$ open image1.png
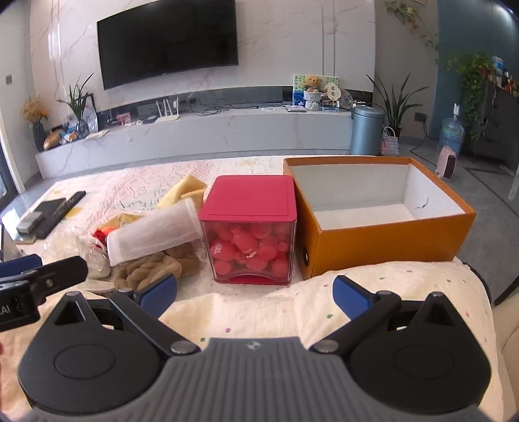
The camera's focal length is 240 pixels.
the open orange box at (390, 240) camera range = 11 inches
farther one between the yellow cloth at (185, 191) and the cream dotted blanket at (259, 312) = The yellow cloth
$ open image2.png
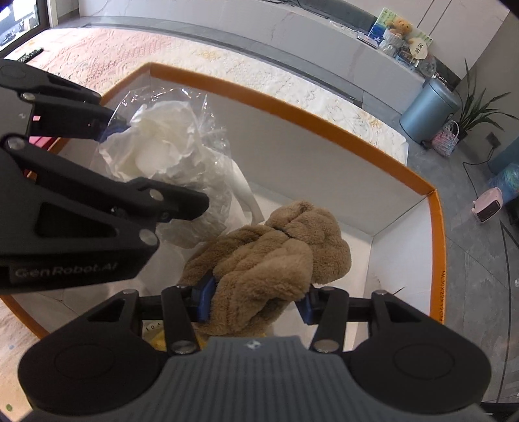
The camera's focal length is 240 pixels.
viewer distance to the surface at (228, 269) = 5 inches
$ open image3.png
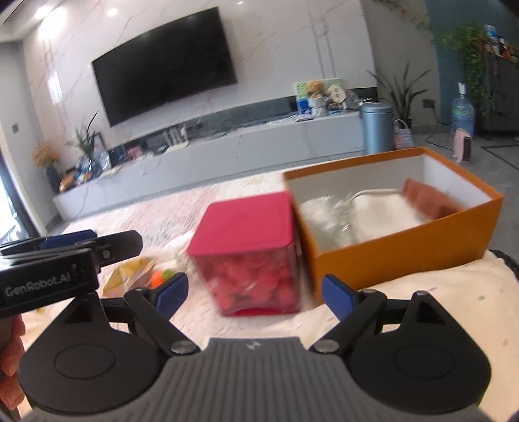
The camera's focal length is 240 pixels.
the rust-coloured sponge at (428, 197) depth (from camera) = 11 inches
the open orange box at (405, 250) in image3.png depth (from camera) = 8 inches
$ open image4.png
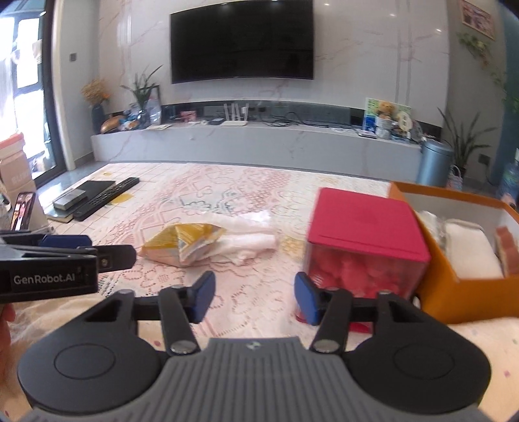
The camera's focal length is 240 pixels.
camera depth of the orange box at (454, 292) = 6 inches
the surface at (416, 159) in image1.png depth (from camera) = 68 inches
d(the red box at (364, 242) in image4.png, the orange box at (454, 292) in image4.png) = 4 inches
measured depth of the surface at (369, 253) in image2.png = 10 inches
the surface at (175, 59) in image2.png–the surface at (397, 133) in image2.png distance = 18 inches
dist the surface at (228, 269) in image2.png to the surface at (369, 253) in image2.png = 8 inches
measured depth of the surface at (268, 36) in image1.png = 59 inches
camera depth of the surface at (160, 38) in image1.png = 54 inches
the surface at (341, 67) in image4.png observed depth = 59 inches
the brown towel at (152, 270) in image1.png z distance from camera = 12 inches
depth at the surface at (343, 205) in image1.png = 19 inches
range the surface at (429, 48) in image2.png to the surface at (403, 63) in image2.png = 11 inches
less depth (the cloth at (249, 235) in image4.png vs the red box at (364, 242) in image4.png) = The red box
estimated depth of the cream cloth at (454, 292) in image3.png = 5 inches
